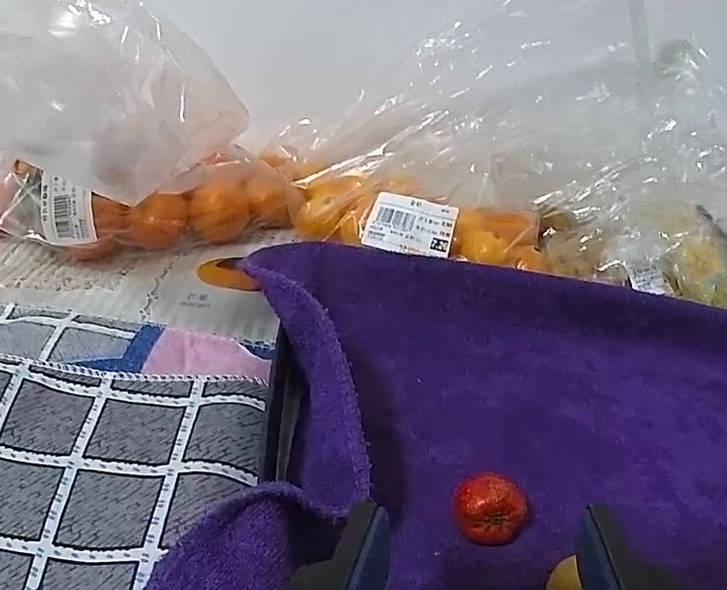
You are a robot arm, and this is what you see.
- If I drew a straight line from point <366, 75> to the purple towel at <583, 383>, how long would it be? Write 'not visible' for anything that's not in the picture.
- 26.3 centimetres
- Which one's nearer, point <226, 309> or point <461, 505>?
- point <461, 505>
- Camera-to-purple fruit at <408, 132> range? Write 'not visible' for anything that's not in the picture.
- not visible
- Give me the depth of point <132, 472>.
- 18.4 centimetres
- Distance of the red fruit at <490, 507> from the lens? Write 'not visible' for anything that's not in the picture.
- 16.9 centimetres
